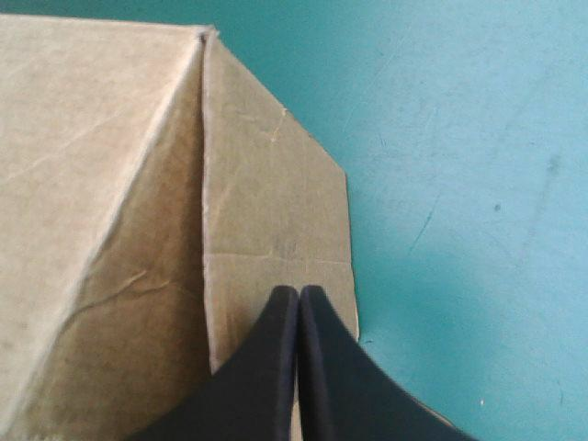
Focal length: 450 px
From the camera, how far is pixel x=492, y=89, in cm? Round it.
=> 27 centimeters.
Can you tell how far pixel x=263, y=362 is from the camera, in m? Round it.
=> 0.08 meters.
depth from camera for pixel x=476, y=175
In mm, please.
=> 266 millimeters.
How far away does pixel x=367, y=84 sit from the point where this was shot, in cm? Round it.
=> 29 centimeters.
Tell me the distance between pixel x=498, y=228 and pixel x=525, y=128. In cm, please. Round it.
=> 6 centimeters.
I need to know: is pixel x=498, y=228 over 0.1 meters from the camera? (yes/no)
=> Yes.
